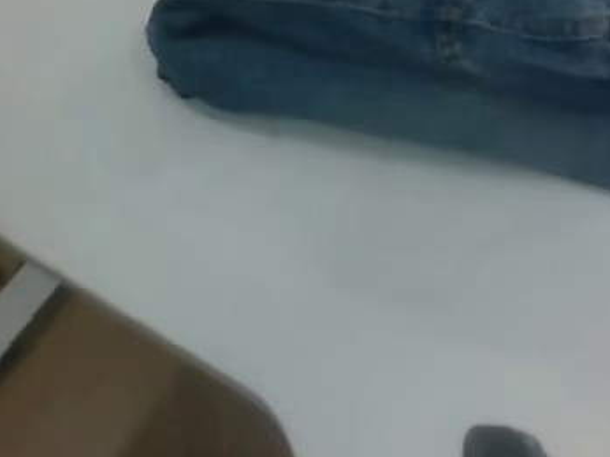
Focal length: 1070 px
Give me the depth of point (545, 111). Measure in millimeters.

456 millimeters

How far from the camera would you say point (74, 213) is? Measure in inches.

19.1 inches

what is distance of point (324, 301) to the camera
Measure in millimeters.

450 millimeters

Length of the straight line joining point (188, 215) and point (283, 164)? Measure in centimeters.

4.9 centimeters

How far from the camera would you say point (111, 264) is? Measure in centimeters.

47.2 centimeters

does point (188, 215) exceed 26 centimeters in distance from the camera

Yes

